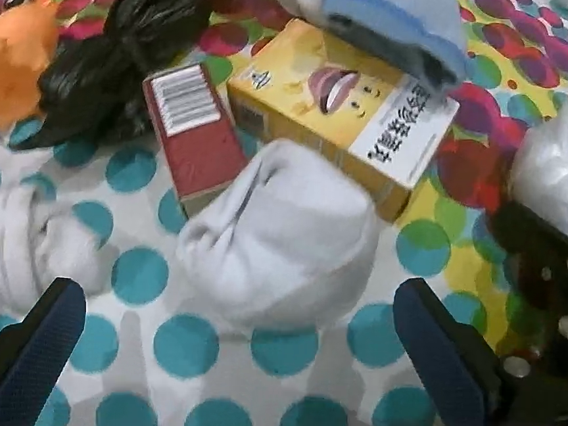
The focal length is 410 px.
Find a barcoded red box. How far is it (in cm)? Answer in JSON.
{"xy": [188, 113], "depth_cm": 15.6}
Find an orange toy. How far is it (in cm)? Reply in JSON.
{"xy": [20, 42], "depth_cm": 17.1}
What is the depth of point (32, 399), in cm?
7.4
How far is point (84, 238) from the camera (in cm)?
14.2
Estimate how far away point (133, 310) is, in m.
0.148
